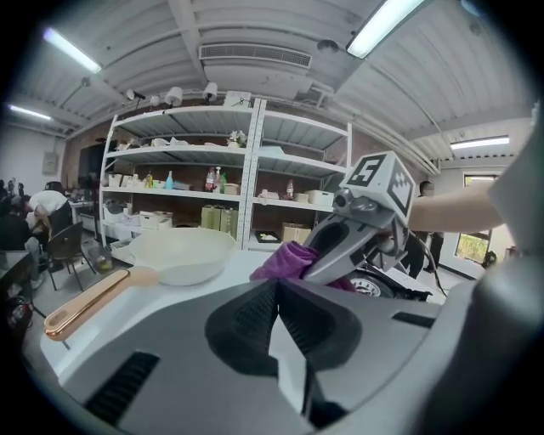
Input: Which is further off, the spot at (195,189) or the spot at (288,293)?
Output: spot at (195,189)
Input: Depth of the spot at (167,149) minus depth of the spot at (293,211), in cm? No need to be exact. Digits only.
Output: -92
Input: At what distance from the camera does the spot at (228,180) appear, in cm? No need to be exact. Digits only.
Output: 166
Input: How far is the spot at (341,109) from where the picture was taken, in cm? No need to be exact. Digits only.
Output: 149
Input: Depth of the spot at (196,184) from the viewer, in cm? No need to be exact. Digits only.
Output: 109
